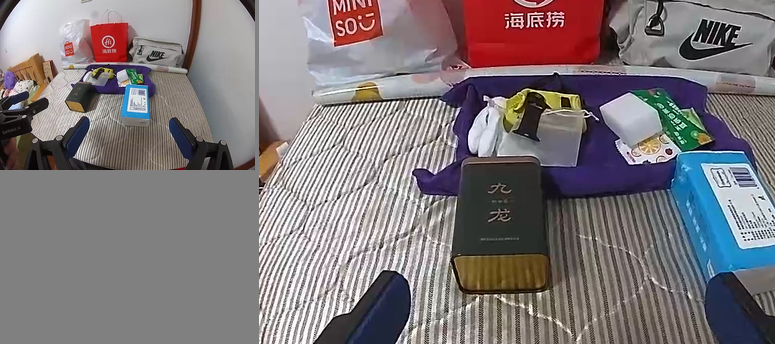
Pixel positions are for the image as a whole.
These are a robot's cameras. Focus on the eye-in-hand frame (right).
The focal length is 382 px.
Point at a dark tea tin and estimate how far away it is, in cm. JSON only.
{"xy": [502, 222], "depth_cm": 31.5}
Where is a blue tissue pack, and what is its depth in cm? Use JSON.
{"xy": [734, 217], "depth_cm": 33.1}
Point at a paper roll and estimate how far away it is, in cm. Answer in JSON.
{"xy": [750, 82], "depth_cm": 60.5}
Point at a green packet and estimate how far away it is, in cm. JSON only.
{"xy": [675, 114], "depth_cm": 48.3}
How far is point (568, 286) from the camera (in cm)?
34.1
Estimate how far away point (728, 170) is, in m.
0.381
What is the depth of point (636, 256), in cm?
37.1
